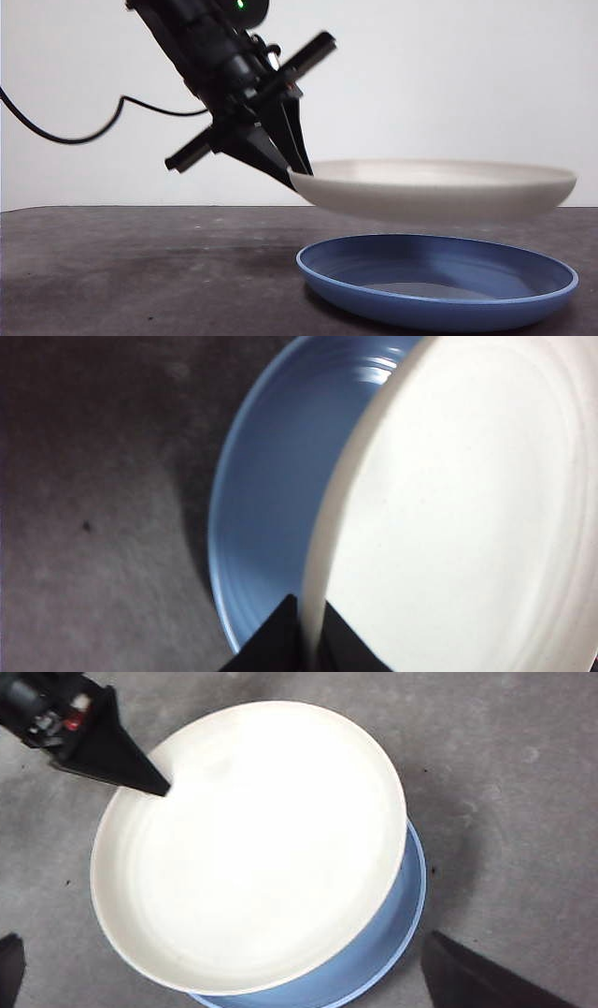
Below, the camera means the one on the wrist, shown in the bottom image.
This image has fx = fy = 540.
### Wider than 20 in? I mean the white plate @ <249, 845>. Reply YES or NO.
NO

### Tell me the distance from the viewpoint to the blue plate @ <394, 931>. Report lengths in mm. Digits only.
341

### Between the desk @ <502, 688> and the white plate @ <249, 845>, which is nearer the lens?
white plate

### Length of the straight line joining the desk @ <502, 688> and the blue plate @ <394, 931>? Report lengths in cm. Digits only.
23.2

